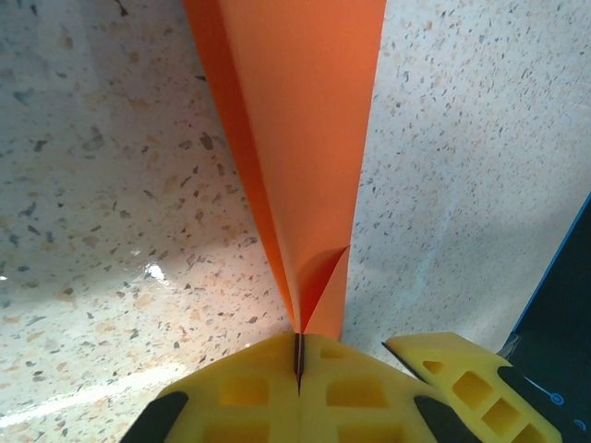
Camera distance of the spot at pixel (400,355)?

Depth: 13.4 cm.

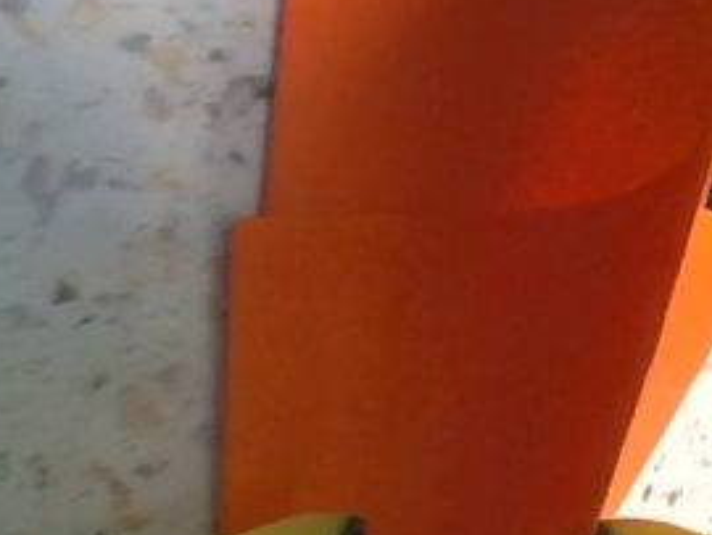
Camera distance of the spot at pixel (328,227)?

Depth: 10.0 cm.

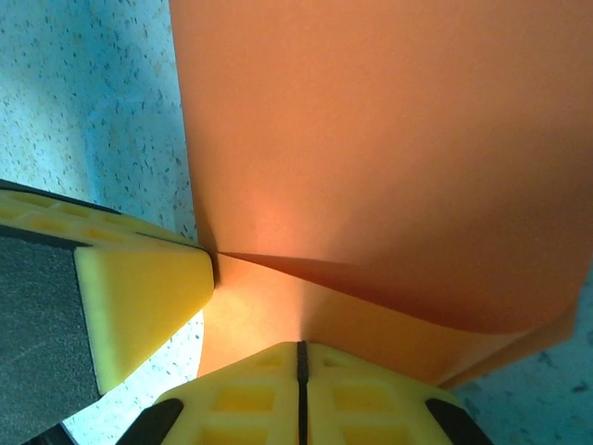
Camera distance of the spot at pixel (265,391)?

Depth: 6.9 cm.

